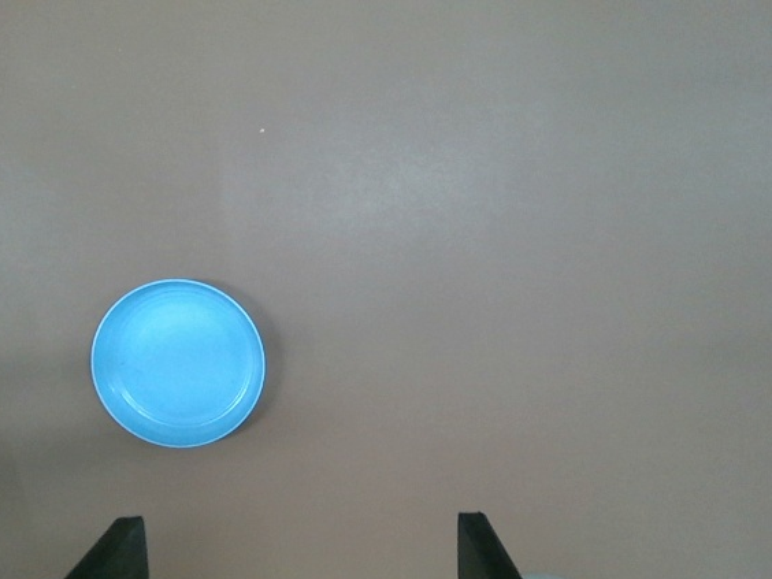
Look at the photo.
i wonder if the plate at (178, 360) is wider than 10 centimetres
Yes
